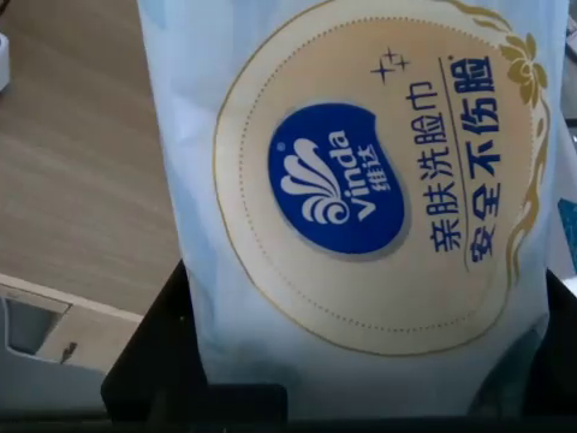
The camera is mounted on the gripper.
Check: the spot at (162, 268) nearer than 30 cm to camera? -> No.
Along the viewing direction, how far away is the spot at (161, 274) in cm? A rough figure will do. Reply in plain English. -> Depth: 46 cm.
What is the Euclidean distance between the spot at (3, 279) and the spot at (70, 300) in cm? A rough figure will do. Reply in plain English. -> I get 6 cm.
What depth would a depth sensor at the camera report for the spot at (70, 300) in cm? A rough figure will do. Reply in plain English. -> Roughly 40 cm from the viewpoint.
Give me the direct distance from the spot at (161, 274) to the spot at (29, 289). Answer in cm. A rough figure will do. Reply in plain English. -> Roughly 13 cm.
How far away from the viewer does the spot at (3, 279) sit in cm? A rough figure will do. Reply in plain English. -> Somewhere near 37 cm.
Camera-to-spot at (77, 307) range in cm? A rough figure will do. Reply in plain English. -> Roughly 41 cm.
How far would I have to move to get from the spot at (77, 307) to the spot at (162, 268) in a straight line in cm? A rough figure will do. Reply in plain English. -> They're about 9 cm apart.
